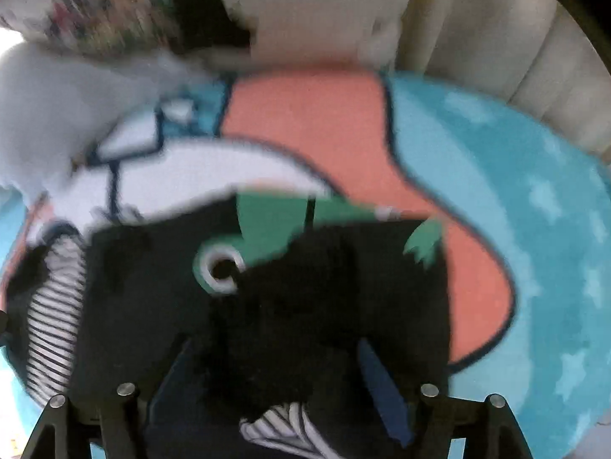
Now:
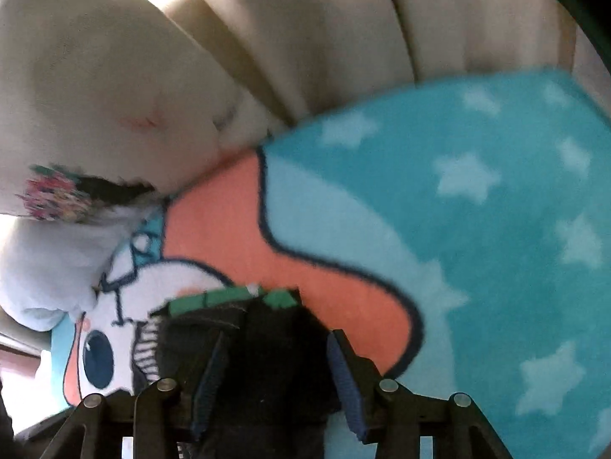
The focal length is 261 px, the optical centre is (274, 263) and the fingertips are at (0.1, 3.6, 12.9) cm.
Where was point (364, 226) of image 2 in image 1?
[485, 198]
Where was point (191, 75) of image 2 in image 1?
out of view
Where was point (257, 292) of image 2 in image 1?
[386, 216]
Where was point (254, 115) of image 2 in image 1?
[392, 40]
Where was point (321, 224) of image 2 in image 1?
[452, 178]
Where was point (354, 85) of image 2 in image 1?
[472, 76]
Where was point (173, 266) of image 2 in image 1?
[245, 150]
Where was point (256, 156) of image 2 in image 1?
[378, 80]
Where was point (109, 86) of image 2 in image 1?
out of view
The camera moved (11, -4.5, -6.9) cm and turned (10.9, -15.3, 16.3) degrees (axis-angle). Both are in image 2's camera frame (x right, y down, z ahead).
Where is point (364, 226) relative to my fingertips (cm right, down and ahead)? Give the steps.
Match in image 1: (485, 198)
Lens distortion: too large to triangulate
Estimated depth ~ 17.8 cm
Right of the camera ~ 6.4 cm
Down from the camera ~ -2.7 cm
From the fingertips = (right, down, depth) - fingertips = (6.4, -2.7, 17.8) - (0.1, 3.6, 12.9) = (6.3, -6.3, 4.9) cm
Would closing now pinch that exact spot? no
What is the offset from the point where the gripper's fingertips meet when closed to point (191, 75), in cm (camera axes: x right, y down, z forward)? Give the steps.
Match in image 1: out of view, so can't triangulate
Estimated depth ~ 14.9 cm
Right of the camera ~ -6.1 cm
Down from the camera ~ -13.9 cm
From the fingertips = (right, down, depth) - fingertips = (-6.1, -13.9, 14.9) - (0.1, 3.6, 12.9) = (-6.2, -17.5, 2.0) cm
Would closing now pinch that exact spot? no
